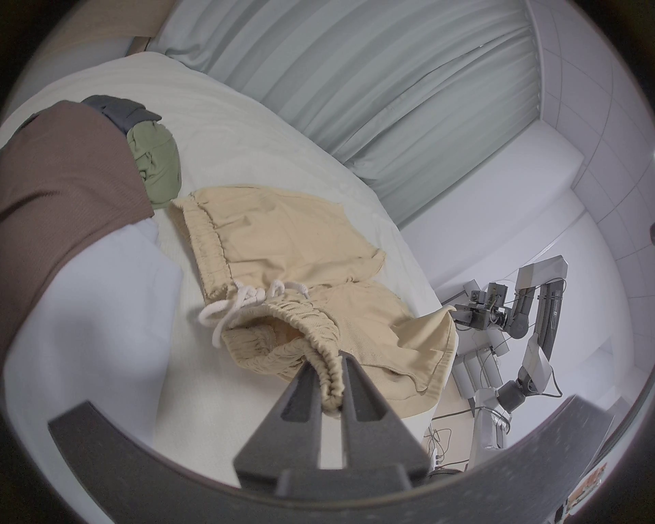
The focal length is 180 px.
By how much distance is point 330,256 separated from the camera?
33.3 cm

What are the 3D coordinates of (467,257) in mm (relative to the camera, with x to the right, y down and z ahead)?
(1589, -55, 1685)

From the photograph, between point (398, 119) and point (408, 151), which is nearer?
point (398, 119)

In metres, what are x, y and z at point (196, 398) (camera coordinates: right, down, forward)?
(-0.103, 0.107, 0.097)

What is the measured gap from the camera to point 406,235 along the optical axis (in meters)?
2.10

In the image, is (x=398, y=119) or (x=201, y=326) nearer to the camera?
(x=201, y=326)

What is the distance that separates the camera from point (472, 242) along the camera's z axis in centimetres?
164.0

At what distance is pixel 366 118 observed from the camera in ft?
3.30

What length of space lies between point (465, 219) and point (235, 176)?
7.412ft

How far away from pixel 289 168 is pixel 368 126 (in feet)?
3.19

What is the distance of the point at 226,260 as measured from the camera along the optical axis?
166mm

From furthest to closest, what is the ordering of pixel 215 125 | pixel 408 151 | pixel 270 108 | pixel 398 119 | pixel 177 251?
pixel 408 151 > pixel 398 119 > pixel 270 108 > pixel 215 125 > pixel 177 251

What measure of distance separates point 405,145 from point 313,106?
0.82m

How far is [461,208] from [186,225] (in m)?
2.36

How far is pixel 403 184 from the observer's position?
162.2 centimetres

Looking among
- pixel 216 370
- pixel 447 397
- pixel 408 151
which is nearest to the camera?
pixel 216 370

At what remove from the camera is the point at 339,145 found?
1148 millimetres

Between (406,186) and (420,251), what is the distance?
31.80 inches

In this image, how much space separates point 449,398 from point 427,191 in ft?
8.03

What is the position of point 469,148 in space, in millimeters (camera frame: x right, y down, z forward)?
(1454, -1169, 1299)

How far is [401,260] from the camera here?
2.553 feet

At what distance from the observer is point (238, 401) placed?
4.62 inches
